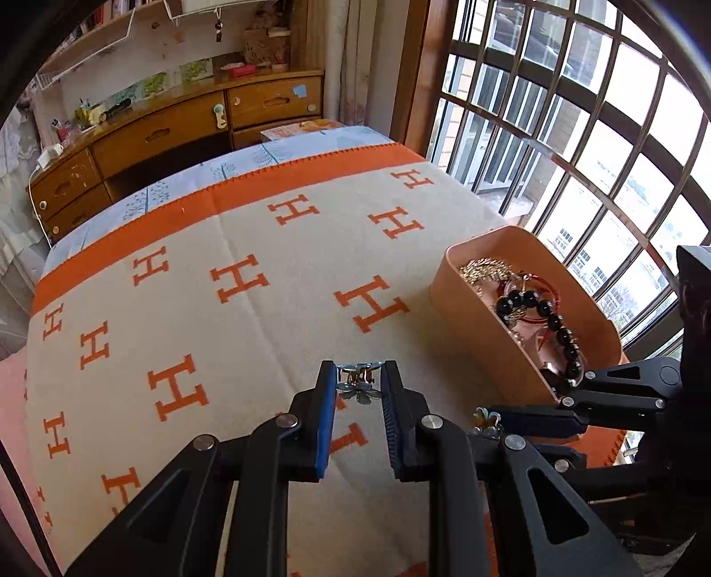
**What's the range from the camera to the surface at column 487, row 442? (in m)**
Depth: 0.070 m.

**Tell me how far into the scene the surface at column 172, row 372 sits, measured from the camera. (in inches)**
Roughly 6.9 in from the viewpoint.

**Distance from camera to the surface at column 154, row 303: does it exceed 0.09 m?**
Yes

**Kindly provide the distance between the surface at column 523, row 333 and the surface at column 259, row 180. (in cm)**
Close to 35.5 cm.

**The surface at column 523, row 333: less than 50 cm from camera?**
Yes

